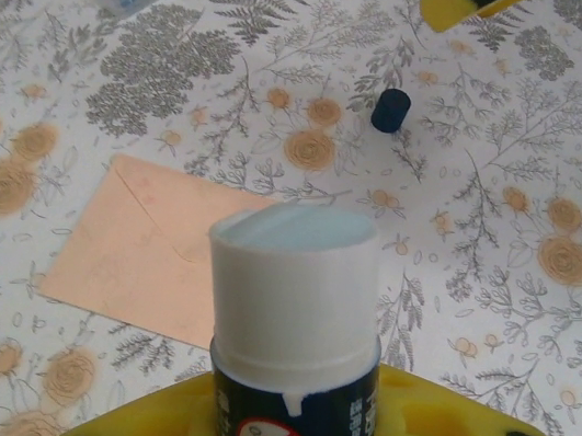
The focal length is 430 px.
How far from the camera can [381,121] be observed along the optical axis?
0.34 m

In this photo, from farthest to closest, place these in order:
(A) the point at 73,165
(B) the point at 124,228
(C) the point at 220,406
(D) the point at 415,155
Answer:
(D) the point at 415,155 → (A) the point at 73,165 → (B) the point at 124,228 → (C) the point at 220,406

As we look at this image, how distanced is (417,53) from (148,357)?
1.120 feet

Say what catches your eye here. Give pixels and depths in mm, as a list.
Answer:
- glue stick (294,297): 48 mm
- envelope (141,253): 275 mm

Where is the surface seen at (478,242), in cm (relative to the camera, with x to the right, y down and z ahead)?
(13.5, 1.8, 30.6)

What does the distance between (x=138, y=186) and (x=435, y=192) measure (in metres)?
0.22

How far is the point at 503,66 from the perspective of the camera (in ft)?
1.31

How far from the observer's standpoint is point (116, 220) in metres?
0.28

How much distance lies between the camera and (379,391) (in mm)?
76

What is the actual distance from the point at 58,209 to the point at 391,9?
1.155 feet

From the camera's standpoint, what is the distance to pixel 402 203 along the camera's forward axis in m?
0.32

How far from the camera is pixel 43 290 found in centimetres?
25.8

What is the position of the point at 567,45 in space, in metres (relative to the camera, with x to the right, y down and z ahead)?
(0.272, -0.170, 0.424)

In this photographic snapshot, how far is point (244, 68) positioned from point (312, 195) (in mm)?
135

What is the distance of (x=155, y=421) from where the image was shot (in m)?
0.07

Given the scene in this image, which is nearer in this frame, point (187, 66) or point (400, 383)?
point (400, 383)

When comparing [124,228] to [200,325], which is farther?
[124,228]

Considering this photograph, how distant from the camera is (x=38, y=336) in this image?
24.6cm
